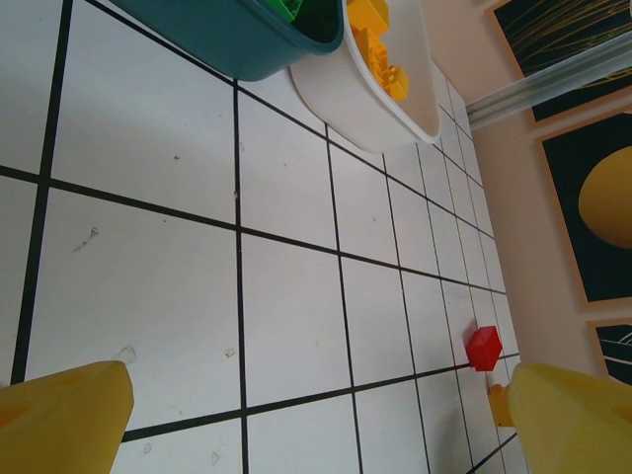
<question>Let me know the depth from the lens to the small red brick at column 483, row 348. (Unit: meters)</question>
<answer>0.458 m</answer>
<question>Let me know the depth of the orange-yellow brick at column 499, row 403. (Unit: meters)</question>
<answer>0.476 m</answer>
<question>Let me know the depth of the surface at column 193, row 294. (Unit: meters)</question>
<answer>0.195 m</answer>
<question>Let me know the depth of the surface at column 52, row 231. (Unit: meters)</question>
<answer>0.153 m</answer>
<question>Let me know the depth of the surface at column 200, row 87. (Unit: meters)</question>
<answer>0.233 m</answer>
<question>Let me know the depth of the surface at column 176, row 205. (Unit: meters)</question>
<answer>0.200 m</answer>
